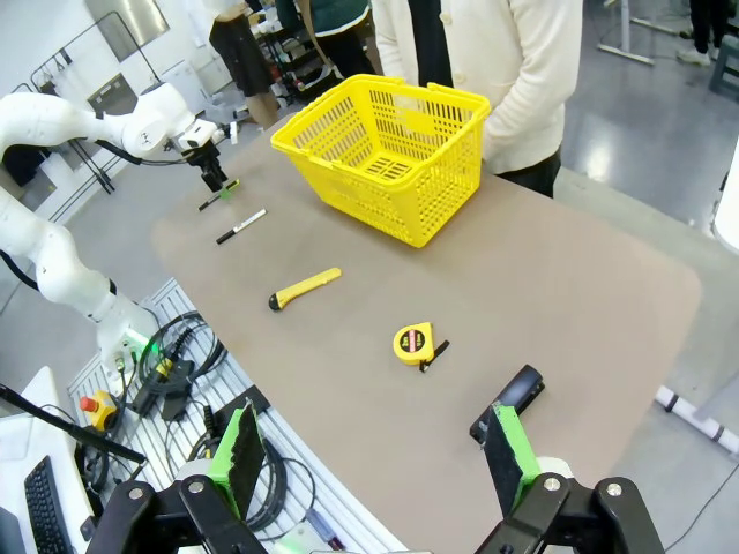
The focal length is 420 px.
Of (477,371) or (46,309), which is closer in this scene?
(477,371)

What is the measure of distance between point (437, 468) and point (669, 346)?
14.82 inches

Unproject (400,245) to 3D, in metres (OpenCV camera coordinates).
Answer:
(0.055, -0.078, 0.757)

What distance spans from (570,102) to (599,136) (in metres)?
0.415

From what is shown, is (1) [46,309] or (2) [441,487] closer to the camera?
(2) [441,487]

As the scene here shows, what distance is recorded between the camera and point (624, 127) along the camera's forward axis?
6.742 ft

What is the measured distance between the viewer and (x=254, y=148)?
114.9 cm

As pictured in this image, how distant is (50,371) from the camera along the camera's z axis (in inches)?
39.45

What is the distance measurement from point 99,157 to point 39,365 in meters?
2.242

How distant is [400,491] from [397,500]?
13 millimetres

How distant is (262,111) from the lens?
2.422 metres

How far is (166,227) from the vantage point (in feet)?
3.445

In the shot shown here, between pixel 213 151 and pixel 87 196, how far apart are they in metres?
3.798

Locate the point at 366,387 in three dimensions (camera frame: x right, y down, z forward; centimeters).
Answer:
(-0.5, 14.7, 61.2)

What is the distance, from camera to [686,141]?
1857 millimetres

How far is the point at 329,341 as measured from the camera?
2.235 feet

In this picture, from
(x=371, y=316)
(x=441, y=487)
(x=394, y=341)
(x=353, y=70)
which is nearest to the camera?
(x=441, y=487)

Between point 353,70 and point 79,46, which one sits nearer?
point 353,70

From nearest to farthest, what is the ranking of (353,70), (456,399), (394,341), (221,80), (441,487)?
(441,487)
(456,399)
(394,341)
(353,70)
(221,80)

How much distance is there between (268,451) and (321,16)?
6.200ft

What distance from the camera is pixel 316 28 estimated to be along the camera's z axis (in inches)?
69.72

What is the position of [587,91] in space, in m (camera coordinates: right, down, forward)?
(1.456, -1.317, 2.336)

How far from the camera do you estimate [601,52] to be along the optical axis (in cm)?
259.3
